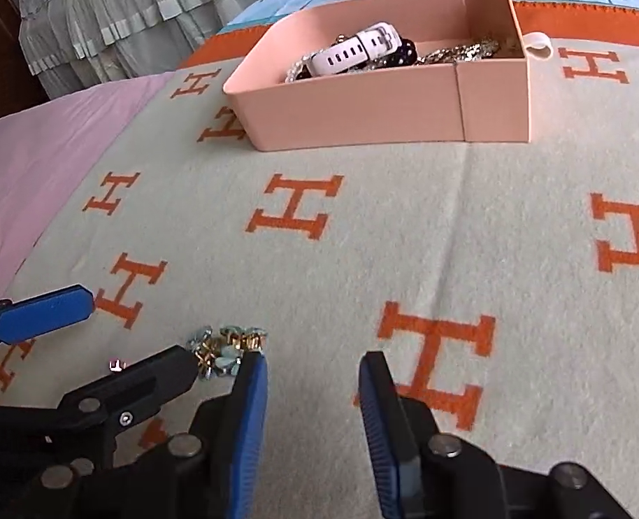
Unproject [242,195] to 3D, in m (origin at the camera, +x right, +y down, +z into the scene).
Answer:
(-0.045, -0.037, 0.245)

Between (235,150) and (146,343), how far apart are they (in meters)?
0.14

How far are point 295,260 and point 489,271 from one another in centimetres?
8.9

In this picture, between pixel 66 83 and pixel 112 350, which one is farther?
pixel 66 83

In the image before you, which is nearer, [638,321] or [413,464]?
[413,464]

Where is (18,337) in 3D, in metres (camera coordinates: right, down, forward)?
(-0.143, 0.038, 0.165)

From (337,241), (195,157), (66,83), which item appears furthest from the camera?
(66,83)

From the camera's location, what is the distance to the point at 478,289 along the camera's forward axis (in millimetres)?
161

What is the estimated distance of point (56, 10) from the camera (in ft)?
4.62

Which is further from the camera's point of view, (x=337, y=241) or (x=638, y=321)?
(x=337, y=241)

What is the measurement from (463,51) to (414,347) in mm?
164

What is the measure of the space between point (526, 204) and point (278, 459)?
0.15 m

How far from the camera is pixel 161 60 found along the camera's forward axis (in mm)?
1375

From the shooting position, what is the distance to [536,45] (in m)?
0.21

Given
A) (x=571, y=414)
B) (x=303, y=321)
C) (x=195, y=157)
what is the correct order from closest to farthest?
(x=571, y=414)
(x=303, y=321)
(x=195, y=157)

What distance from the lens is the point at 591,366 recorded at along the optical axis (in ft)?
0.42

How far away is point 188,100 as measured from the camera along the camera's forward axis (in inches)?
14.32

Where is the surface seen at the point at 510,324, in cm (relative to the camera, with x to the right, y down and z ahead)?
(7.2, 2.4, 14.8)

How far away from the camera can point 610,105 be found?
196 millimetres

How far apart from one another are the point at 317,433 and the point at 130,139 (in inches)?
12.61

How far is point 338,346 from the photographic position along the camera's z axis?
0.17 m

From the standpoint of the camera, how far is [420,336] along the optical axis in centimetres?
15.8

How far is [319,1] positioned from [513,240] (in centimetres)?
40.2
